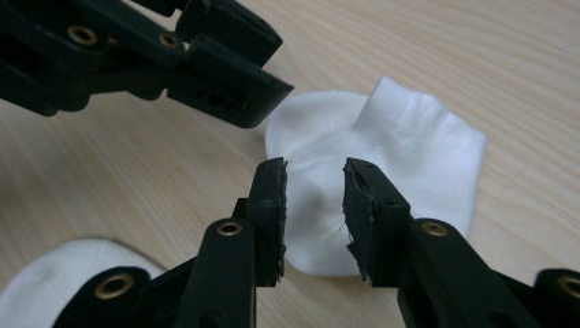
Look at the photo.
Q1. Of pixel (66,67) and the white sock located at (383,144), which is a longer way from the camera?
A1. The white sock located at (383,144).

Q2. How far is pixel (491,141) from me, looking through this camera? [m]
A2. Approx. 0.154 metres.

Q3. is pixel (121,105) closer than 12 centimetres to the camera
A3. No.

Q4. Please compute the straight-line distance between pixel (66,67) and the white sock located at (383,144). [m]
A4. Approx. 0.113 metres.

